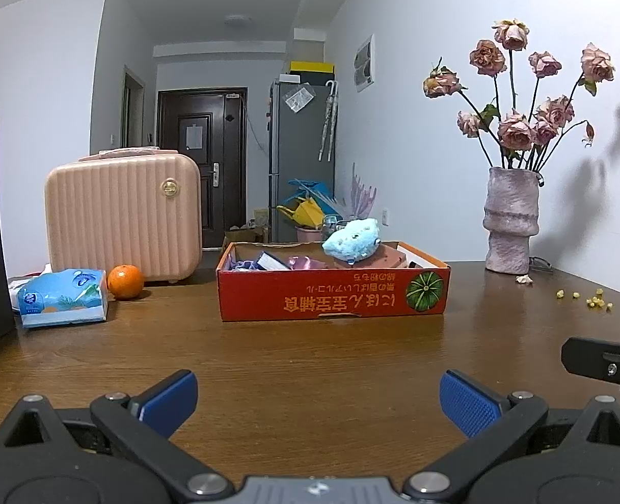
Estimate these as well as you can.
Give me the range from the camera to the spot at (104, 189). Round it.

60 centimetres

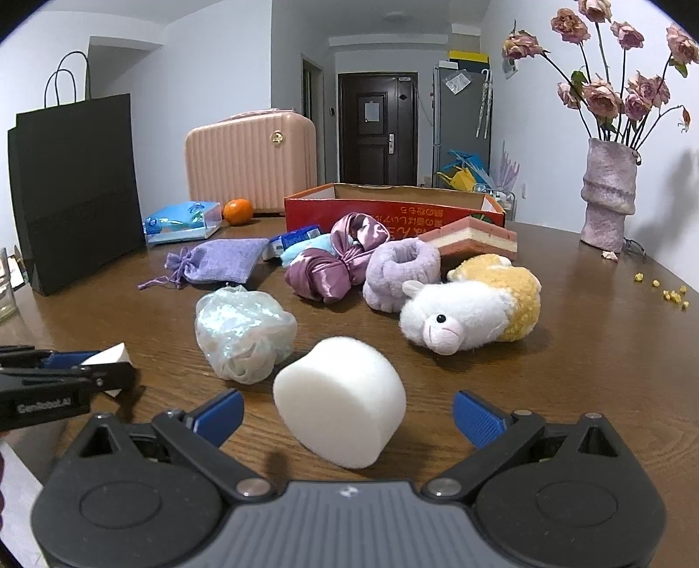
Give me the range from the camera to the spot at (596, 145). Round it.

46 centimetres

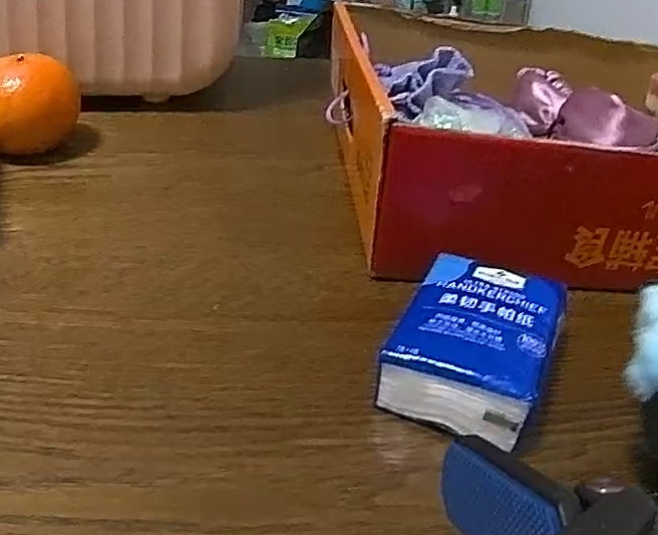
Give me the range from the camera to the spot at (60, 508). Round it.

20 centimetres

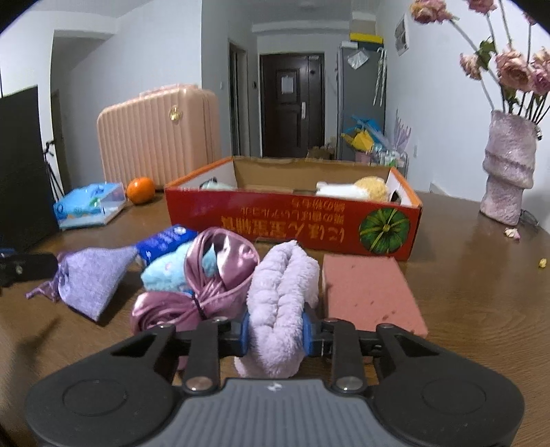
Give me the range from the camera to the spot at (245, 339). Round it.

10 centimetres

